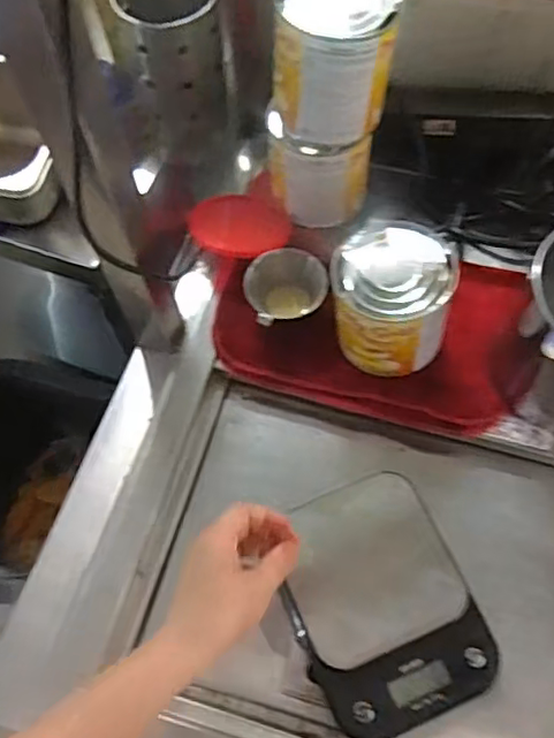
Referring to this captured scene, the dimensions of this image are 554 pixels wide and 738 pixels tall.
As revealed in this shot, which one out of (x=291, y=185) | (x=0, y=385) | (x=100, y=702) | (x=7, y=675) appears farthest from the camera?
(x=0, y=385)

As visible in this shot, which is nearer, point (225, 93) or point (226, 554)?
point (226, 554)

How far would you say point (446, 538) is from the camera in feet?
1.93

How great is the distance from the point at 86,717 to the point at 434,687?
283 millimetres

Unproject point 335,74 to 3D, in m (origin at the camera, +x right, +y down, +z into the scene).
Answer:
(0.048, -0.238, 0.548)

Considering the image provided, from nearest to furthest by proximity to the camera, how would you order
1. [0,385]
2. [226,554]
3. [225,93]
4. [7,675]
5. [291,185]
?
[226,554]
[7,675]
[291,185]
[225,93]
[0,385]

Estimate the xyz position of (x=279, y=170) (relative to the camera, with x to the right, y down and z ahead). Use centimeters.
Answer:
(0.2, -19.6, 67.1)

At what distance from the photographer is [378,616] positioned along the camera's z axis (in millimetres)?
539

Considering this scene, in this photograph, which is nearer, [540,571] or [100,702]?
[100,702]

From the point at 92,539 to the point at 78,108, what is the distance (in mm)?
354

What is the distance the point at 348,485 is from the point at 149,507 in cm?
18.1

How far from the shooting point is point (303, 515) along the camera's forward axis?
0.59 metres

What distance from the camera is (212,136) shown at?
77.8cm

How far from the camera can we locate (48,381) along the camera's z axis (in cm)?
111.5

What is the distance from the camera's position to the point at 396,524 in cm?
58.3

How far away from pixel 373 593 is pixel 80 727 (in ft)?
0.87

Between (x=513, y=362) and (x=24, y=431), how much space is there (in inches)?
31.95

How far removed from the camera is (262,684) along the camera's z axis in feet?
1.88

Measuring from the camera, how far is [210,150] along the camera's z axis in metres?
0.79

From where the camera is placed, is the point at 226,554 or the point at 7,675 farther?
the point at 7,675

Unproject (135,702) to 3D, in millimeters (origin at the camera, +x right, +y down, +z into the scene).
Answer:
(-83, 196, 384)

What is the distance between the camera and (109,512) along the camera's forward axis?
591 millimetres

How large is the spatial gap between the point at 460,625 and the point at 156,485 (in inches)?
11.42
